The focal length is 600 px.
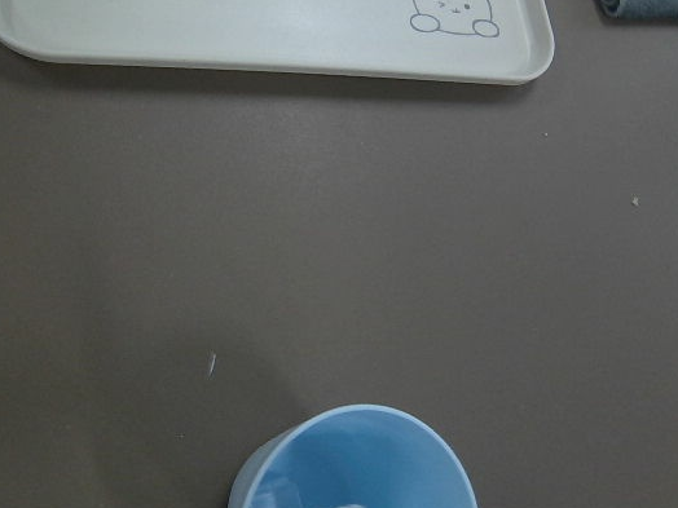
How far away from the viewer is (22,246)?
0.800ft

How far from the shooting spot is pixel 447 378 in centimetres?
29.0

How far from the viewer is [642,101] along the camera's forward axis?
384 mm

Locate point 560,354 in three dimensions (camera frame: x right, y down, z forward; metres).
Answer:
(0.115, 0.052, 0.314)

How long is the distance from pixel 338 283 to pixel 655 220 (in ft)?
0.68

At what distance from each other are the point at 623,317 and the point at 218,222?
0.23 metres

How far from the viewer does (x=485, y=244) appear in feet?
1.04

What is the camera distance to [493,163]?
33.2 centimetres

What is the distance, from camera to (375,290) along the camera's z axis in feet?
0.95

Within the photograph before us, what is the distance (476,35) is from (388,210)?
129 mm

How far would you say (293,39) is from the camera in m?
0.31

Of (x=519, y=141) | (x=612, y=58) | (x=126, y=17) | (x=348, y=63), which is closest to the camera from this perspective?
(x=126, y=17)

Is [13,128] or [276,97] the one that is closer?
[13,128]

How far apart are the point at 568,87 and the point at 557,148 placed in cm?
4.5

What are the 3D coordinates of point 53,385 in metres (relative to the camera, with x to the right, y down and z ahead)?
(-0.111, 0.051, 0.235)

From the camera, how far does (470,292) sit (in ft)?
1.00

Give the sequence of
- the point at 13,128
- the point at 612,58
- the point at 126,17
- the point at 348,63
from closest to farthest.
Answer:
the point at 13,128 → the point at 126,17 → the point at 348,63 → the point at 612,58

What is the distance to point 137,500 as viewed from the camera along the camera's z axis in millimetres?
235

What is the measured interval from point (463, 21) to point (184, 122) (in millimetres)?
178

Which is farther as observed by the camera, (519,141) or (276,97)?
(519,141)

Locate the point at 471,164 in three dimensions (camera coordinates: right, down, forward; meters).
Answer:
(0.072, -0.049, 0.327)

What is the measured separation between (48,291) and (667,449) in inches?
12.35

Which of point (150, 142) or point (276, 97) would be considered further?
point (276, 97)
